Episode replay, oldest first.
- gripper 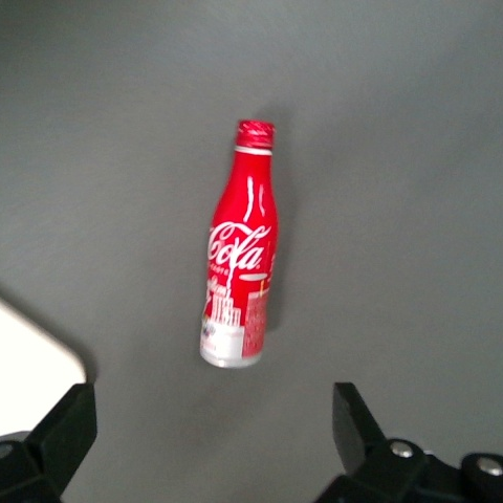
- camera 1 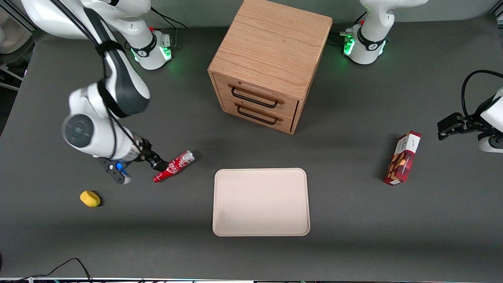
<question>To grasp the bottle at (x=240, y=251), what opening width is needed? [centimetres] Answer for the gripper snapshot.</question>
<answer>4.9</answer>
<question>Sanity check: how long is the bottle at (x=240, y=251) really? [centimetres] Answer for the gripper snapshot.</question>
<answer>17.6</answer>
